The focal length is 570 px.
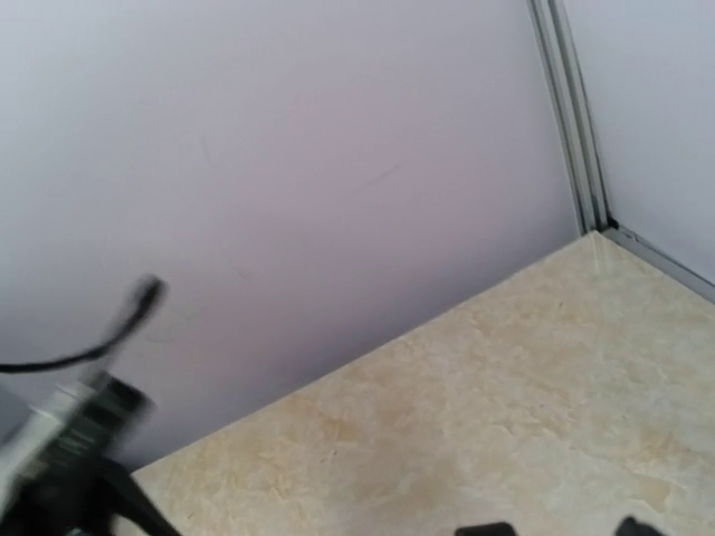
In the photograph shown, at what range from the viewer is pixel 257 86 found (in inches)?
22.13

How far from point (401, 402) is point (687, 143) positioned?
397 mm

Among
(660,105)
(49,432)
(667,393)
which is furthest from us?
(660,105)

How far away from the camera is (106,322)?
2.030 feet

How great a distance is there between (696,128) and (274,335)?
1.698 feet

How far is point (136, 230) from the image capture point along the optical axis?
0.586 meters

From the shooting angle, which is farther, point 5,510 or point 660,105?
point 660,105

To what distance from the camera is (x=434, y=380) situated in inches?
23.83

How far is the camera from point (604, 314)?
0.582 m

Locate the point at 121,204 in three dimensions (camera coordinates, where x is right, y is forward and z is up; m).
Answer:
(-0.242, 0.570, 0.066)

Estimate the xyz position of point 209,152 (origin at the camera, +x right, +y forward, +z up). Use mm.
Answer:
(-148, 576, 120)

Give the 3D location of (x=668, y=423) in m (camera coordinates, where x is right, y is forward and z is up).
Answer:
(0.274, 0.447, -0.135)

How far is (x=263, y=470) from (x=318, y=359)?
17.7 cm

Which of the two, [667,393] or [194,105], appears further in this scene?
[194,105]

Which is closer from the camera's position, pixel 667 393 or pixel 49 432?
pixel 49 432

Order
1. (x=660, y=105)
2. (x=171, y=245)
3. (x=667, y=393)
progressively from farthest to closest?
(x=171, y=245), (x=660, y=105), (x=667, y=393)

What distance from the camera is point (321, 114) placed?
0.594 metres

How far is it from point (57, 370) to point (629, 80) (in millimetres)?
720

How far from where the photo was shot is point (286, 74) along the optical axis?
1.853 ft

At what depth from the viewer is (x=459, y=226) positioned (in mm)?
701

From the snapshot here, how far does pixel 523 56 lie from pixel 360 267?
31.8cm

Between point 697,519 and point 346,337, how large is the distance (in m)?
0.453

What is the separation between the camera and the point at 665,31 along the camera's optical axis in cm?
46.4
